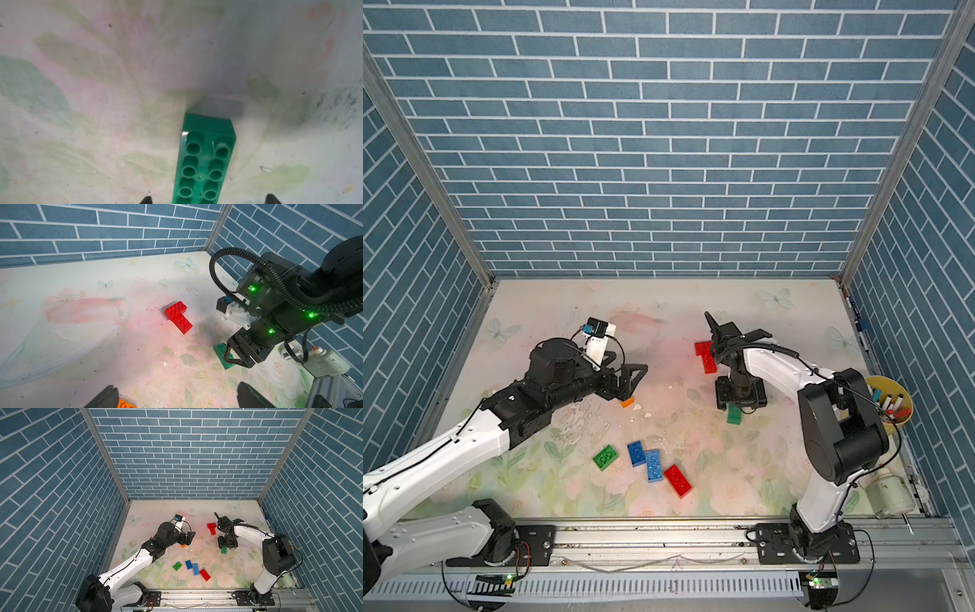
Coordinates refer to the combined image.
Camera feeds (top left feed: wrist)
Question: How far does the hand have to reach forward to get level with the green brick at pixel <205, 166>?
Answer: The green brick at pixel <205, 166>: 1.0 cm.

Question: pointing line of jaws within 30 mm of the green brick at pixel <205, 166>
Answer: yes

